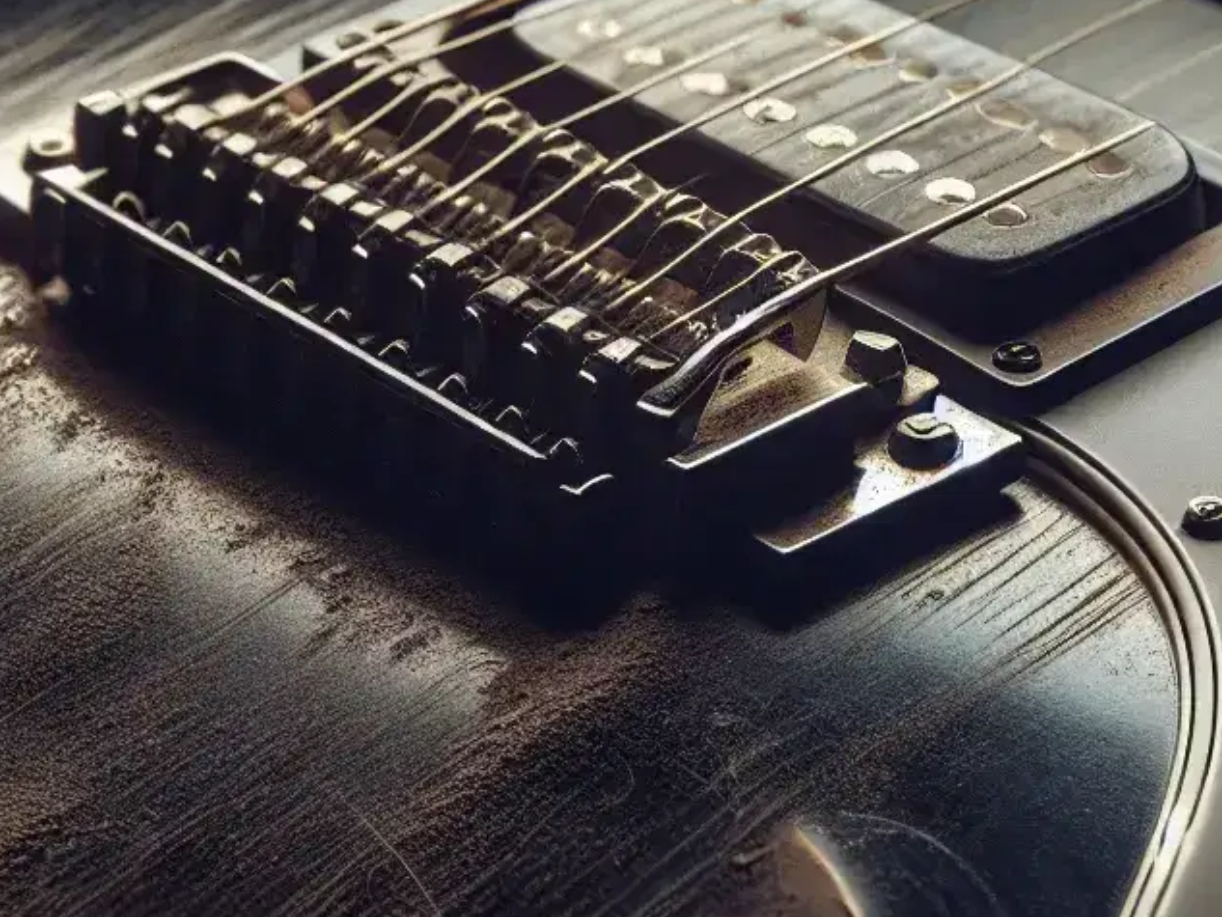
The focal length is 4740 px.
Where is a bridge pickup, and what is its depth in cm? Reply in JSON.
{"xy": [863, 120], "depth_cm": 46.4}
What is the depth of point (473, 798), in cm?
39.7
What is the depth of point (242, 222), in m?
0.446
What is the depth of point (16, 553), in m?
0.424
